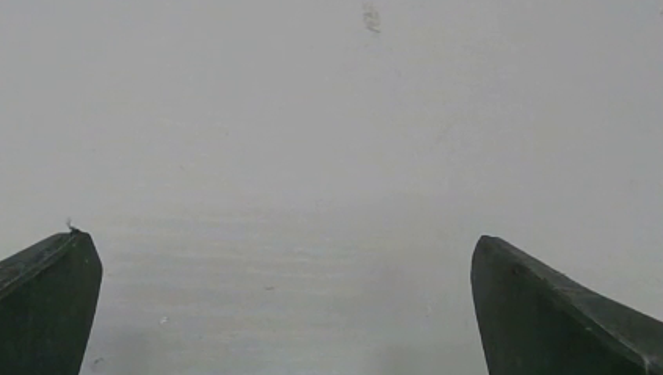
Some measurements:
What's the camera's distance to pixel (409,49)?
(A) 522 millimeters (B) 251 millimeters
B
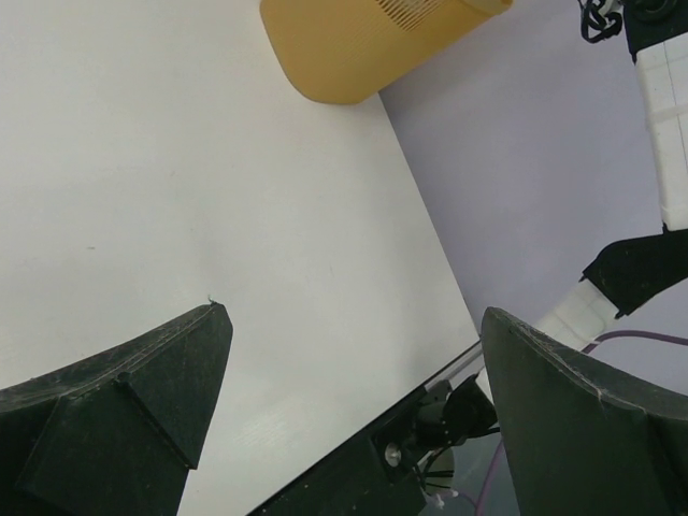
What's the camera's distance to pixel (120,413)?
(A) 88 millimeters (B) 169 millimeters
A
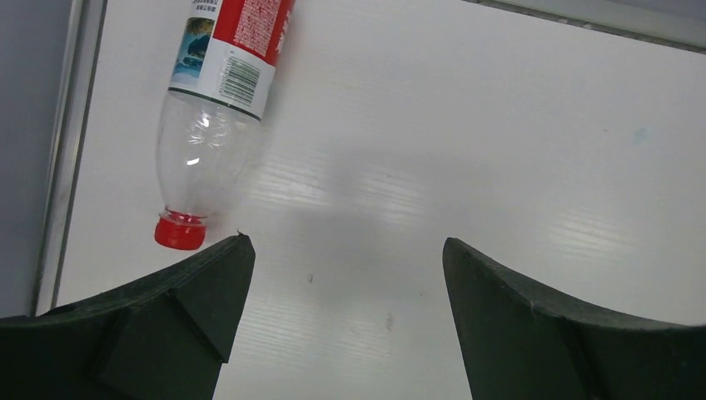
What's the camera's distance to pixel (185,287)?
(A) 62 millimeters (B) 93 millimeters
B
